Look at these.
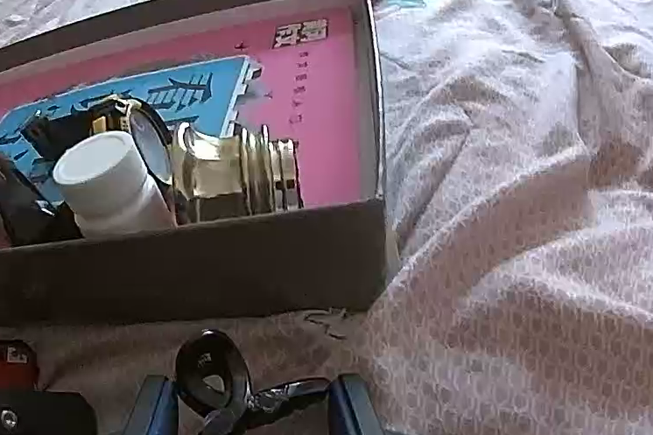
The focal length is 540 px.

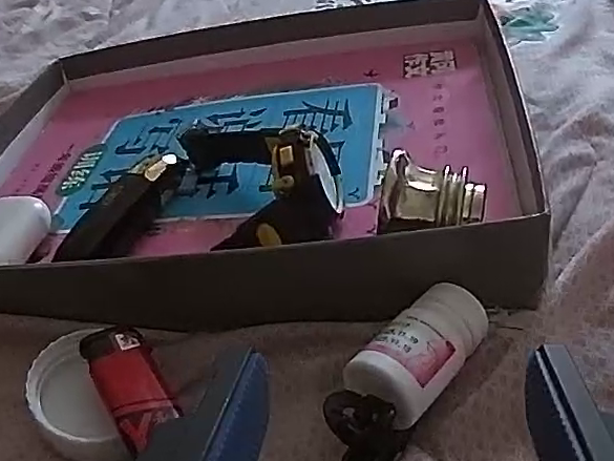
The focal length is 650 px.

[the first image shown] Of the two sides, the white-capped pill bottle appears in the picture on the left.
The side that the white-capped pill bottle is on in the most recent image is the right.
